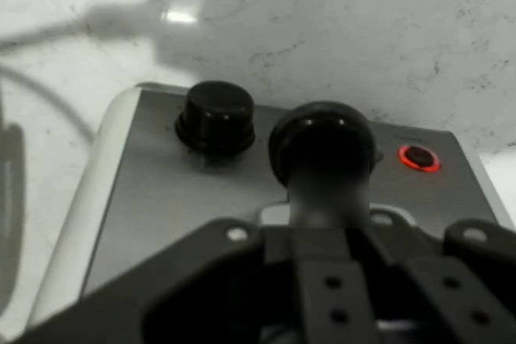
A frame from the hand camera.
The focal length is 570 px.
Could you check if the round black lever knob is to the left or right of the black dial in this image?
Right

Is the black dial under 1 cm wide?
No

